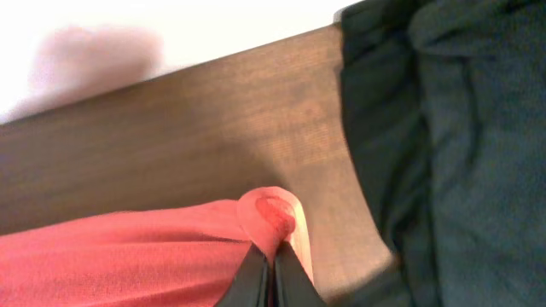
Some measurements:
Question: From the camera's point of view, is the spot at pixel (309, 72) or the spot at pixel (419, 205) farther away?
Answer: spot at pixel (309, 72)

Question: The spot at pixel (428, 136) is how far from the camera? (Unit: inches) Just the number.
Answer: 10.0

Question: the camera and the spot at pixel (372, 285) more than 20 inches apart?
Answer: No

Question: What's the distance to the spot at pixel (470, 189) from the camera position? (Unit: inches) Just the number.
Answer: 9.3

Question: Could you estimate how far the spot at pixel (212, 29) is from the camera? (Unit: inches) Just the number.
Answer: 10.8

